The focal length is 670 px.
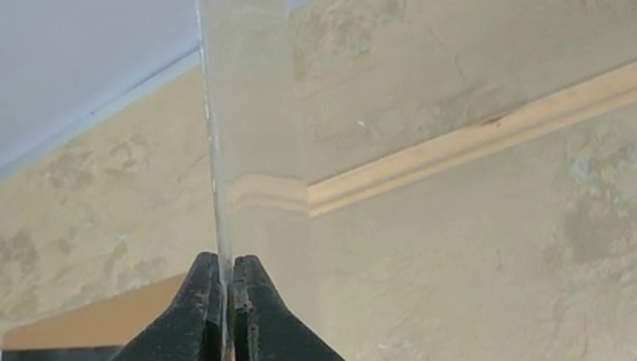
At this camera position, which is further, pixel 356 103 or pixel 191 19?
pixel 191 19

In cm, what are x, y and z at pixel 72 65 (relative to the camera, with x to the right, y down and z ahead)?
(-24.9, -11.7, 65.3)

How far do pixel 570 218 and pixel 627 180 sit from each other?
44 millimetres

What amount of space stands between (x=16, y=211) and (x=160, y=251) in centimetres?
21.3

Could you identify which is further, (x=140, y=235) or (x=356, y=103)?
(x=140, y=235)

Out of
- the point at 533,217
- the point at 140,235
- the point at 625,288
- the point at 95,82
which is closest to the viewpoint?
the point at 625,288

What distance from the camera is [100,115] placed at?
27.50 inches

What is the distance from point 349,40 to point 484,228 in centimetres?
20.9

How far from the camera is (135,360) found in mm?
84

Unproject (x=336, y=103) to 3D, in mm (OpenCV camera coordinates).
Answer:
(14, -66, 589)

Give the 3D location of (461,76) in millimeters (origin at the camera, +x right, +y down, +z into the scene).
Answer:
(111, -83, 551)

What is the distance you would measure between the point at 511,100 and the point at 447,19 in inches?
3.68

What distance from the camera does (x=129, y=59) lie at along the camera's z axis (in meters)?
0.673

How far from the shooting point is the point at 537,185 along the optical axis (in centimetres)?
50.1

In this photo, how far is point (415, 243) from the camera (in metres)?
0.522

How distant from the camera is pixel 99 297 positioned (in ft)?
2.048

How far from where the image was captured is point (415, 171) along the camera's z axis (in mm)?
540

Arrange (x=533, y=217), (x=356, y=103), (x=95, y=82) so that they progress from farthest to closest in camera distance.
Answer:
1. (x=95, y=82)
2. (x=356, y=103)
3. (x=533, y=217)

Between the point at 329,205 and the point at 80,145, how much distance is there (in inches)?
11.99

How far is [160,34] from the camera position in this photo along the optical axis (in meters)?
0.655

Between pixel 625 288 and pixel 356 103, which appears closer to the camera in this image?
pixel 625 288

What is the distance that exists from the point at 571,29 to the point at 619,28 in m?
0.032

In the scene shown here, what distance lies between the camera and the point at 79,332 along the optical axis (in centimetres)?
61.8
